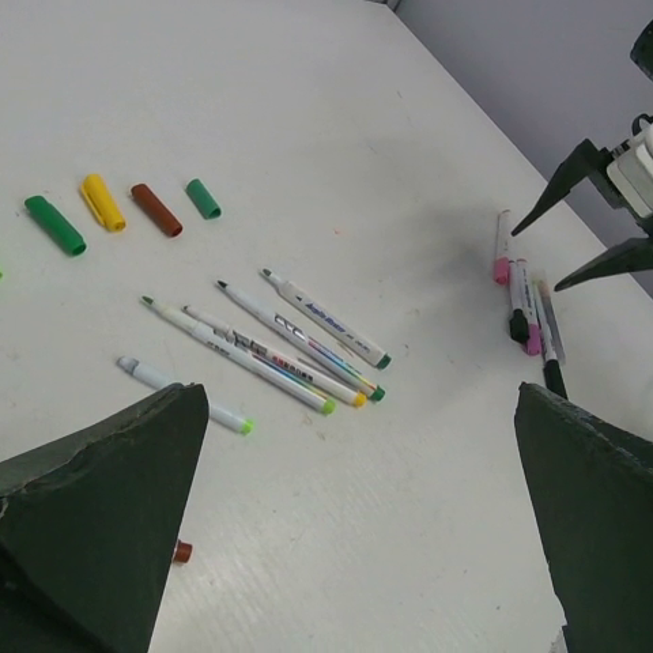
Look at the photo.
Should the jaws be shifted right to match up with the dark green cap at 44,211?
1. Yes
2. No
2
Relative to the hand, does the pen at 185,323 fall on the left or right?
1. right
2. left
2
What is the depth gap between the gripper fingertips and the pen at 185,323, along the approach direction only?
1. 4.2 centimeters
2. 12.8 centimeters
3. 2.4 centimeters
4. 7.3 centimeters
2
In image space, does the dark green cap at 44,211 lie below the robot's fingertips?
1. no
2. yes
1
